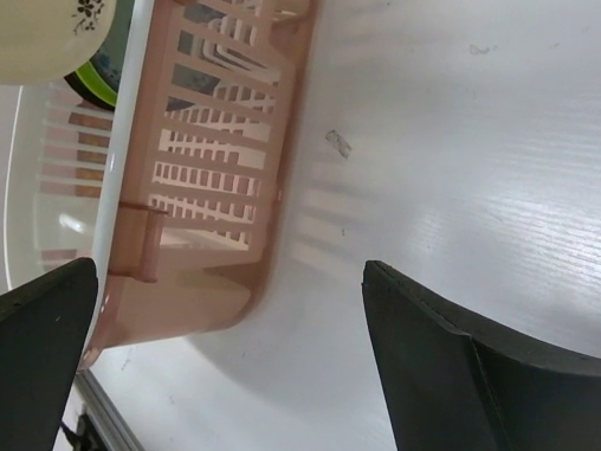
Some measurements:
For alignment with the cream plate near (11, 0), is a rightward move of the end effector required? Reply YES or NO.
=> NO
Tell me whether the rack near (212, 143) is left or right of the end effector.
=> Left, judging by the image.
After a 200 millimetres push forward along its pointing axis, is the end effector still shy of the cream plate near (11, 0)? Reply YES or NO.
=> YES
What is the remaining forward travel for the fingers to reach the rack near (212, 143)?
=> Around 16.8 centimetres to go.
